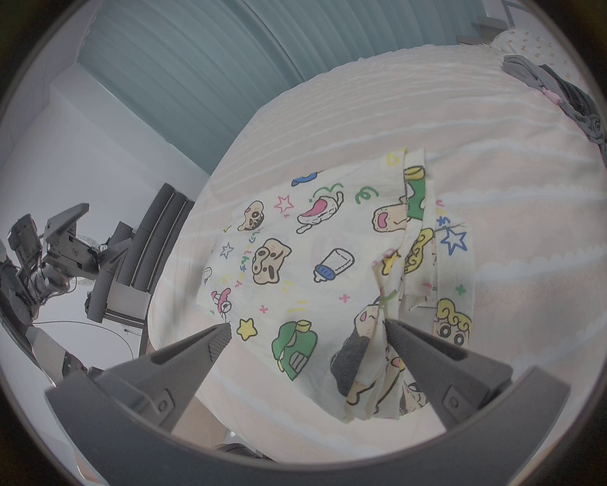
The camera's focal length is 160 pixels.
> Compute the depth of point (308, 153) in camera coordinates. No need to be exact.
approximately 0.29 m
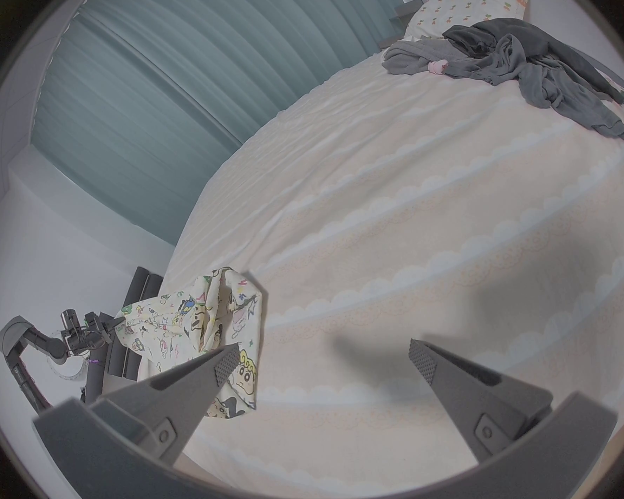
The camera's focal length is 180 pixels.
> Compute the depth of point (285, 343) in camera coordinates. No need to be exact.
approximately 0.16 m
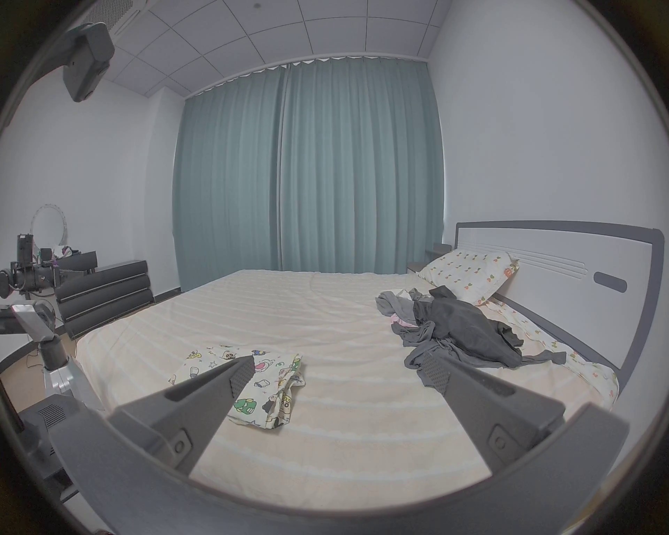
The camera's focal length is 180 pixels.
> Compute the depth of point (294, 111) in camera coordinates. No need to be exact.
approximately 1.52 m
